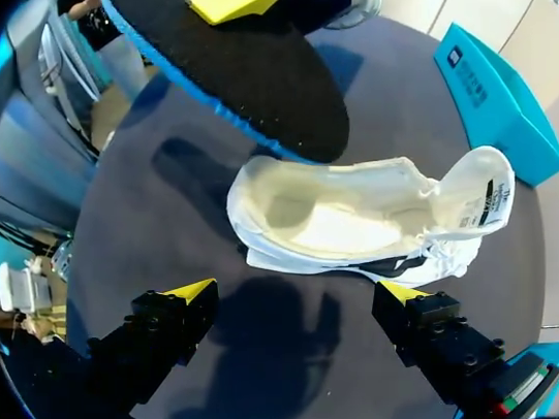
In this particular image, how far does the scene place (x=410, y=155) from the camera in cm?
26.9

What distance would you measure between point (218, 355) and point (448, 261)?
0.262 m

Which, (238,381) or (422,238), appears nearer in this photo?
(422,238)

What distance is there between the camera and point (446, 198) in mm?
136

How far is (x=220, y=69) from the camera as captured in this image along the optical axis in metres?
0.062

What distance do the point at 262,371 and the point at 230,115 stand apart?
0.237 metres

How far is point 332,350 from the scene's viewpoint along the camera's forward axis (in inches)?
7.58

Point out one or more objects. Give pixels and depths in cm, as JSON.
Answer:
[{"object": "shoe", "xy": [365, 213], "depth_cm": 20.6}, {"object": "insole", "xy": [221, 63], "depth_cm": 6.3}]

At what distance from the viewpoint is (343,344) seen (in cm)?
19.5

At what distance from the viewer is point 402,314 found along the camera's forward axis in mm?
74

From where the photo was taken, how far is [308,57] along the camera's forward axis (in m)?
0.095

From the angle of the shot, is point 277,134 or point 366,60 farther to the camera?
point 366,60

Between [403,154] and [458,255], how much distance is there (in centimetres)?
16.5

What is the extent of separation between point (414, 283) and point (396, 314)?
141 mm

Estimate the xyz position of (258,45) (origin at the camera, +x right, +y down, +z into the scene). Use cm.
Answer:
(-1.0, -7.0, 7.4)

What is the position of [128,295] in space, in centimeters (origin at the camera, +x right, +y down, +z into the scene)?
(-18.8, 10.6, 20.5)

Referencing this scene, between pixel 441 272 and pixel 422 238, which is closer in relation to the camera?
pixel 422 238

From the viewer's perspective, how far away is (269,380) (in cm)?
18.2
